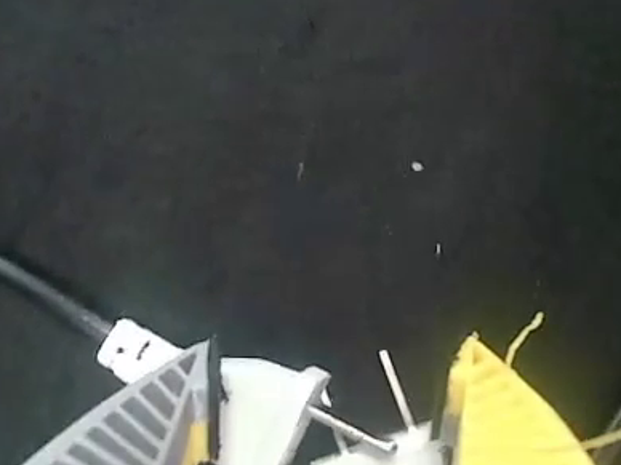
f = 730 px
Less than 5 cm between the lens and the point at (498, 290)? No.
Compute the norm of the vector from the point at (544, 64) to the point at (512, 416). 6.3 cm or so.
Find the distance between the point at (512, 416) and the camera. It's about 10.6 cm away.
